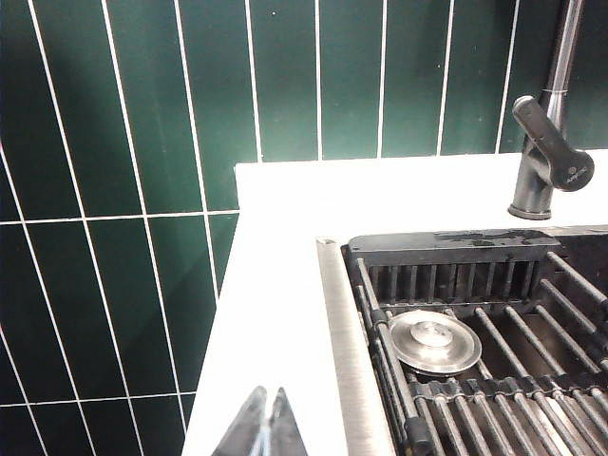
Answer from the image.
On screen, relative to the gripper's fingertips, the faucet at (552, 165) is higher.
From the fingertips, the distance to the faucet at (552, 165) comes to 426 mm.
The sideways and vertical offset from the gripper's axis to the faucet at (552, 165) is 243 mm to the right and 73 mm down.
